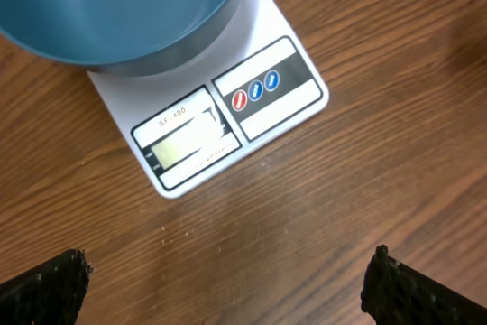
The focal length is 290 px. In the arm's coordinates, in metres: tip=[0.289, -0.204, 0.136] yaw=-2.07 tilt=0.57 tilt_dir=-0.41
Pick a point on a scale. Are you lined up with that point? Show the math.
Scale: pixel (221, 117)
Going straight down, the gripper lands at: (238, 225)
Gap right in the picture ≈ -0.014 m
Gap up in the picture ≈ 0.081 m
Picture right, in the arm's axes = (cos(yaw), sin(yaw)) = (cos(-2.07), sin(-2.07)) = (-0.479, -0.878)
Picture up, in the arm's axes = (-sin(yaw), cos(yaw)) = (0.878, -0.479)
Move = gap right · picture right + gap up · picture up = -0.014 · (-0.479, -0.878) + 0.081 · (0.878, -0.479) = (0.078, -0.027) m
Goal = tip + move = (0.289, -0.204) + (0.078, -0.027) = (0.367, -0.231) m
Length of the move = √(0.078² + (-0.027)²) = 0.083 m
Lined up (within 0.02 m)? 0.083 ≥ 0.02, so no
